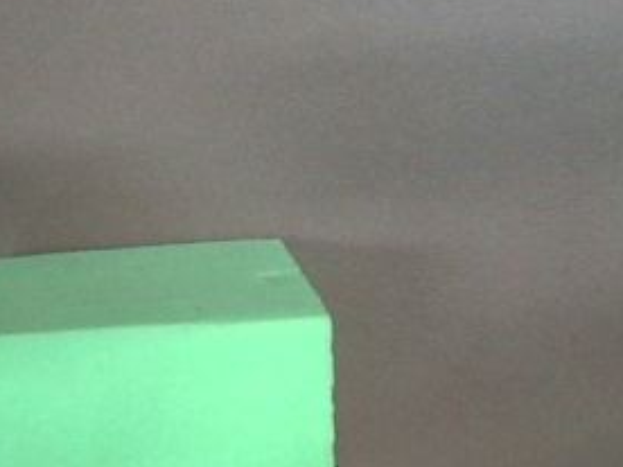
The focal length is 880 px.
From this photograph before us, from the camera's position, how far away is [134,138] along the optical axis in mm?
174

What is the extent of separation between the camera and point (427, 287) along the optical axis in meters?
0.197

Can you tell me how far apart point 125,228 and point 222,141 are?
0.090 feet

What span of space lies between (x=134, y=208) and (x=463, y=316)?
0.077 meters

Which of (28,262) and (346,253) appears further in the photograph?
(346,253)

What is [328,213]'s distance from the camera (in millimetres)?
188

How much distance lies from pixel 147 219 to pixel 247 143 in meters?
0.026

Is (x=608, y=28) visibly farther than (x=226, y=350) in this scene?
Yes

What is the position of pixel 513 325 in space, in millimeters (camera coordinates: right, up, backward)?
(44, -20, -204)

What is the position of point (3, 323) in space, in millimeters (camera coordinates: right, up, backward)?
(-44, -13, -121)

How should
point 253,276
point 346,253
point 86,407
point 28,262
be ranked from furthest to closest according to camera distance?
point 346,253, point 28,262, point 253,276, point 86,407

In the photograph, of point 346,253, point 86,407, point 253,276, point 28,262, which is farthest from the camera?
point 346,253

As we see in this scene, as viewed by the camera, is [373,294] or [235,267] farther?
[373,294]

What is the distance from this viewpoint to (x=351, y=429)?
20.5 centimetres

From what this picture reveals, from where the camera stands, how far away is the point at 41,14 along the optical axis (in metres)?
0.164

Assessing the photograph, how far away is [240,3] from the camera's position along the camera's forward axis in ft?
0.560

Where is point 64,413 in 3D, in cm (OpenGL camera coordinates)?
(-3.4, -2.5, -11.7)

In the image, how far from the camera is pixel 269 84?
0.177m

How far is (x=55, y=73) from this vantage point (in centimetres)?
16.7

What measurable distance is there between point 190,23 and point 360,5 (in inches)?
1.35

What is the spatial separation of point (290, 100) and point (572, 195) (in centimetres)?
6.6

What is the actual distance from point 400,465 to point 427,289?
0.143 feet

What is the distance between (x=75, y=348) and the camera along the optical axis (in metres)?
0.115
